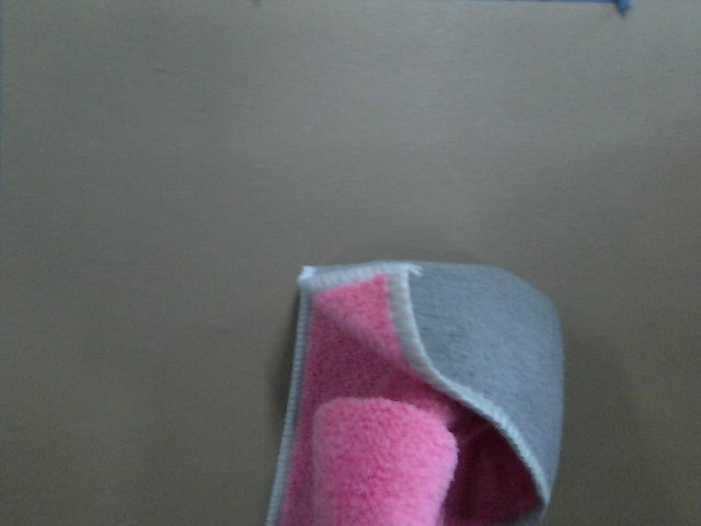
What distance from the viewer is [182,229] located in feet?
0.830

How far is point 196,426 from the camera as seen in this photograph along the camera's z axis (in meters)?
0.245

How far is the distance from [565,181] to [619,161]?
29mm

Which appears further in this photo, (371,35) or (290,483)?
(371,35)

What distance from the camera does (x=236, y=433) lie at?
0.245 meters

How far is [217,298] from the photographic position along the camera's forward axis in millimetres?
250

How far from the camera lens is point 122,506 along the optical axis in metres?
0.243

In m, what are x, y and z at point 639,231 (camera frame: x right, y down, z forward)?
(0.142, -0.015, 0.250)

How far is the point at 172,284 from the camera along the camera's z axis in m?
0.251

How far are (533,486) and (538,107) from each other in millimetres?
177

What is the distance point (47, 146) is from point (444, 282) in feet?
0.687

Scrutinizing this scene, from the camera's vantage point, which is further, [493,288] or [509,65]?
[509,65]

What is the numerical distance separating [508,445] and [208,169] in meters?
0.190

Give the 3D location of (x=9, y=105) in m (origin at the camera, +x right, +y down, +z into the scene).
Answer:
(-0.176, -0.080, 0.258)

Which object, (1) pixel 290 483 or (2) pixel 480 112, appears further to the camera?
(2) pixel 480 112

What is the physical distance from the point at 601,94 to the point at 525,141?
4.6 cm

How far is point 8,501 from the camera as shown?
0.800 ft

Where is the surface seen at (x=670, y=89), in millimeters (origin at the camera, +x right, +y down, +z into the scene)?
(161, -87, 255)

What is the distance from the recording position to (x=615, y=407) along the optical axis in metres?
0.244

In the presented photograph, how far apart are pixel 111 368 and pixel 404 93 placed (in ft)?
0.656

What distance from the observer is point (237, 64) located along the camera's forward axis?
0.259 meters
